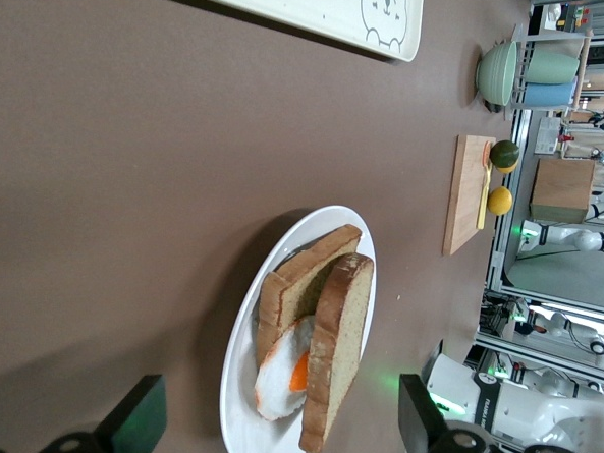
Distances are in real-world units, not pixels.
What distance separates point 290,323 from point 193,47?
0.635ft

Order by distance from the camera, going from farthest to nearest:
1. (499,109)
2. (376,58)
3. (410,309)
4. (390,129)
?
(499,109), (410,309), (390,129), (376,58)

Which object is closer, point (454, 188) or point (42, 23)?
point (42, 23)

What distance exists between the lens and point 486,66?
750mm

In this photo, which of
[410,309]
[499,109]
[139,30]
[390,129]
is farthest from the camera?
[499,109]

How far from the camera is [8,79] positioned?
5.97 inches

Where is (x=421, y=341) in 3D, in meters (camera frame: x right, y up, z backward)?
(0.233, -0.226, -0.763)

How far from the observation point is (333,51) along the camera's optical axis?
1.098ft

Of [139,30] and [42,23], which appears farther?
[139,30]

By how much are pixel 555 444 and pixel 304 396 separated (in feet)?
2.286

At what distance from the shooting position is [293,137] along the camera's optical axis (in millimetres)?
309

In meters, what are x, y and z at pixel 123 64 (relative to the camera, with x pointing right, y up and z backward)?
(-0.084, 0.077, -0.188)

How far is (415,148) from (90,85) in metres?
0.447

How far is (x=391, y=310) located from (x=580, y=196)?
2.527 metres

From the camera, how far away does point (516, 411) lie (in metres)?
0.753

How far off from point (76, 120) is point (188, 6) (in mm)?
89

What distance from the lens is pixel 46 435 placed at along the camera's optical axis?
0.184m

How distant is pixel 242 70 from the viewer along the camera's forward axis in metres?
0.252

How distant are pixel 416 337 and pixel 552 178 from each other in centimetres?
239.0

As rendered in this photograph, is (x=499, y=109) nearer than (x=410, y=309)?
No

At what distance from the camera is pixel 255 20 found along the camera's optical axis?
0.834 feet

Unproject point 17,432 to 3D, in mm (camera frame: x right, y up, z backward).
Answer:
(-126, -91, -174)

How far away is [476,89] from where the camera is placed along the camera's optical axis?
0.792 meters
